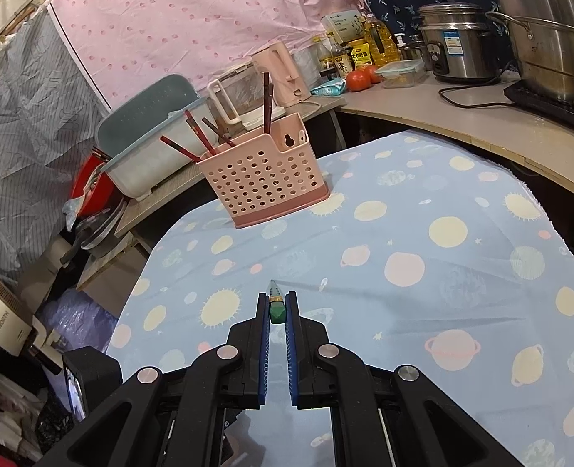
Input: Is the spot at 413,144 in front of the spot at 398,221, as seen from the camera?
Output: nope
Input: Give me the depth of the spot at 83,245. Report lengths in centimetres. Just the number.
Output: 72.0
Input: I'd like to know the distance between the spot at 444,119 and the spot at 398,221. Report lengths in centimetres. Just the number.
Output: 29.9
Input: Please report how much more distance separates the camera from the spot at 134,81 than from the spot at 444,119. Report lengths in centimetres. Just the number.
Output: 31.3
